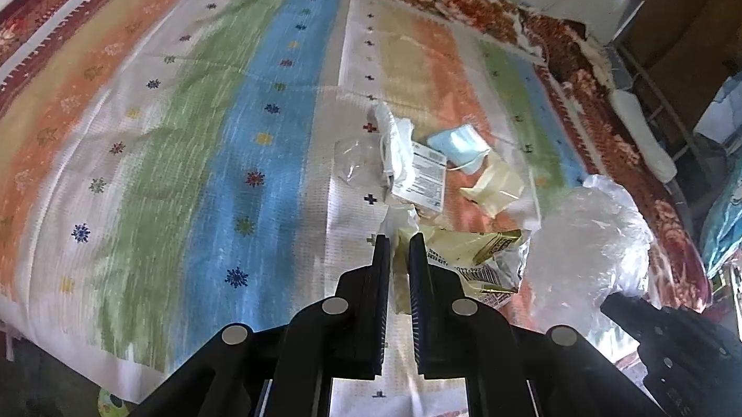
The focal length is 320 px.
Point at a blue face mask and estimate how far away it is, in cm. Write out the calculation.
Location: (461, 144)
Endpoints: (449, 159), (473, 127)
Size in pixels = √((473 − 449)² + (159 − 127)²) = 40 px
Actual size ≈ 5.7 cm
Distance = focal length × actual size ÷ size in pixels = 320 × 5.7 ÷ 40 = 45.6 cm
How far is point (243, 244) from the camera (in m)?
0.295
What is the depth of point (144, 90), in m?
0.333
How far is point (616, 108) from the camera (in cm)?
97.9
